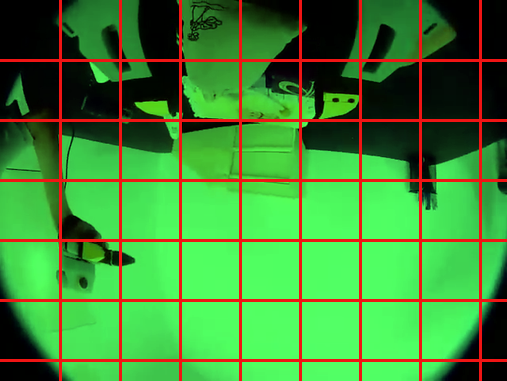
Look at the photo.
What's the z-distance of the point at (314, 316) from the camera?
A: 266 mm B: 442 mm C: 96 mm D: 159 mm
B
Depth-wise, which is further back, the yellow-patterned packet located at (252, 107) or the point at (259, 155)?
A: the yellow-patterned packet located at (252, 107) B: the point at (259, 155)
B
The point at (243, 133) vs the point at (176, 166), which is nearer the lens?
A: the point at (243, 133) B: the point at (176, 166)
A
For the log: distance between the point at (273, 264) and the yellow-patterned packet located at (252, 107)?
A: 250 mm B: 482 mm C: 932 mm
B
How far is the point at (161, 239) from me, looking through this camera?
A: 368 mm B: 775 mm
B
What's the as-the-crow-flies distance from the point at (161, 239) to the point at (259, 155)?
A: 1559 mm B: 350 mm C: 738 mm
C
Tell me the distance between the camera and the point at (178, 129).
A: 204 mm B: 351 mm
B
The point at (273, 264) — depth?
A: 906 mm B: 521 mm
B
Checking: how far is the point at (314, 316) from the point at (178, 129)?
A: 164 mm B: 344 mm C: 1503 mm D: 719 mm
D
